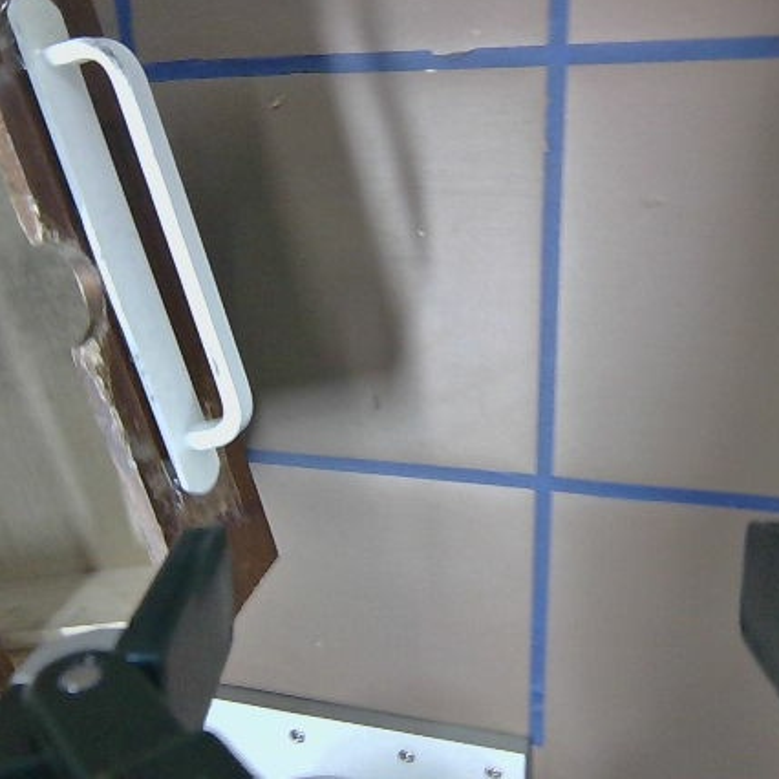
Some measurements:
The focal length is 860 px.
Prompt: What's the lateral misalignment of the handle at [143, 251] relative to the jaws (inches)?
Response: 4.7 in left.

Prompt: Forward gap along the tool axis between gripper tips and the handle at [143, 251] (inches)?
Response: 6.5 in.

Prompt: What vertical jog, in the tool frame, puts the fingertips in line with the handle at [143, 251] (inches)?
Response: 1.4 in up.

